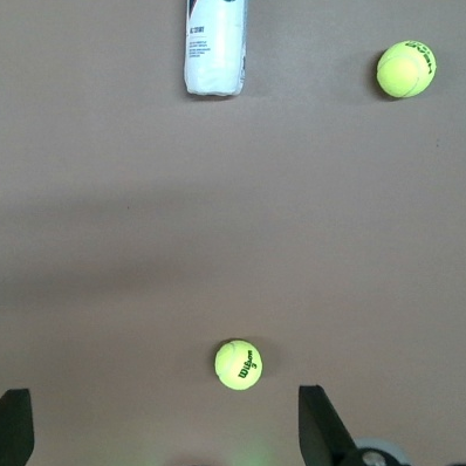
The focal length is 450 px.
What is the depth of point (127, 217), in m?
0.639
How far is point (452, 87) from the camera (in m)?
0.590
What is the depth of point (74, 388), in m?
0.704
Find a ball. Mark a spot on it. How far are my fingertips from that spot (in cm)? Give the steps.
Where the fingertips would meet: at (166, 393), depth ~ 16.4 cm
Ball: at (408, 66), depth ~ 53.3 cm
Forward = object depth - fingertip depth = 53.3 - 16.4 = 36.9 cm
Right of the fingertips ~ 26.2 cm
Down from the fingertips ~ -25.3 cm
Total distance = sqrt(forward**2 + right**2 + down**2) = sqrt(36.9**2 + 26.2**2 + (-25.3)**2) = 51.8 cm
